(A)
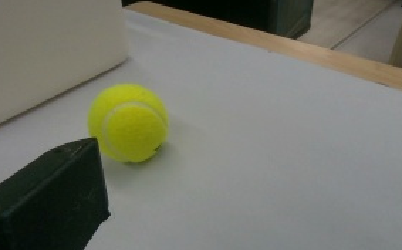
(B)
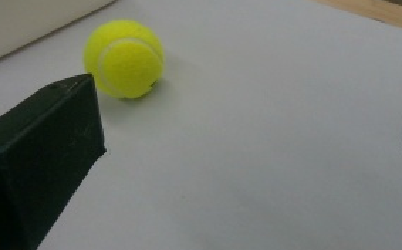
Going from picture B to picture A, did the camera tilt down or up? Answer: up
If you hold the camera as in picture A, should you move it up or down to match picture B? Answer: down
